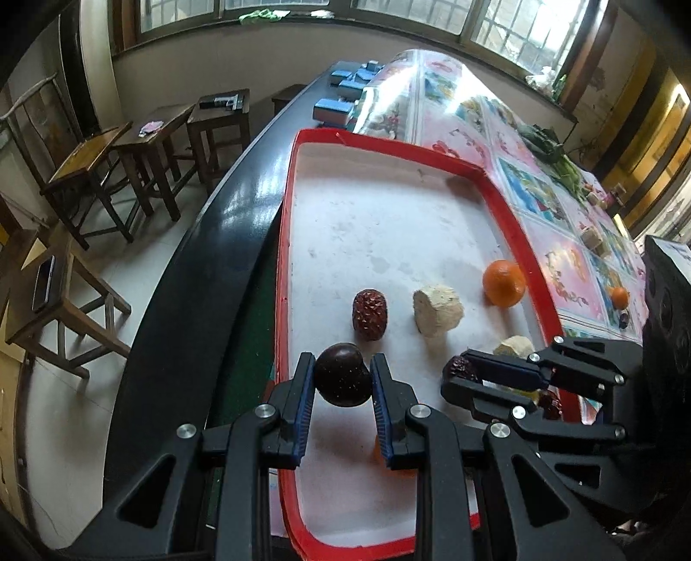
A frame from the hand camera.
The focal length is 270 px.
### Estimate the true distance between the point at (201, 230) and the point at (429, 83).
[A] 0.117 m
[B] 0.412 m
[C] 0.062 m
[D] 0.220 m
[B] 0.412 m

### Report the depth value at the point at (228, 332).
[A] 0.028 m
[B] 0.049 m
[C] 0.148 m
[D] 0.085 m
[C] 0.148 m

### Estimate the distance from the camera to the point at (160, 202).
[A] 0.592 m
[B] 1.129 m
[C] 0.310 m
[B] 1.129 m

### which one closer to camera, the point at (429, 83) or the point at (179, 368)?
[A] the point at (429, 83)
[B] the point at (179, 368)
[B] the point at (179, 368)

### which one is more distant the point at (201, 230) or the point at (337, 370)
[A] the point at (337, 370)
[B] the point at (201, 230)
[B] the point at (201, 230)

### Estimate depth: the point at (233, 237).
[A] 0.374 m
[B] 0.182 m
[B] 0.182 m

